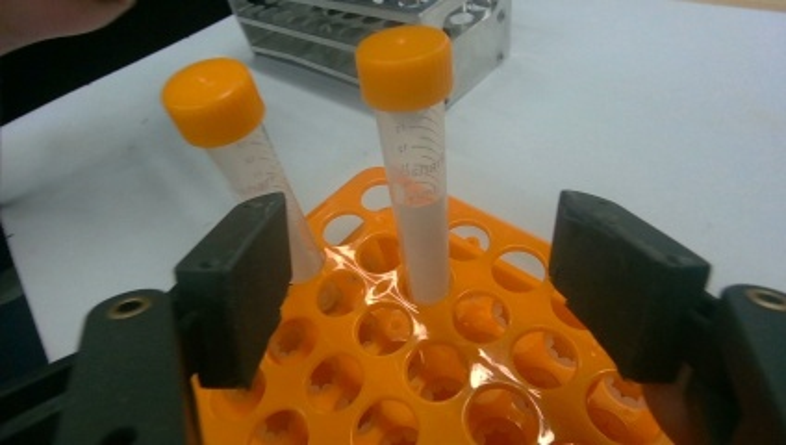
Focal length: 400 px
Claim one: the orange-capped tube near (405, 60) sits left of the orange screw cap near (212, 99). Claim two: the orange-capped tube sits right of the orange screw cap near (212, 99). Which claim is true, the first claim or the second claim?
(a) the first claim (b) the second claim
(b) the second claim
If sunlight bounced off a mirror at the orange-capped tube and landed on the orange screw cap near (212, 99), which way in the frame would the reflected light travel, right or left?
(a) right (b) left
(b) left
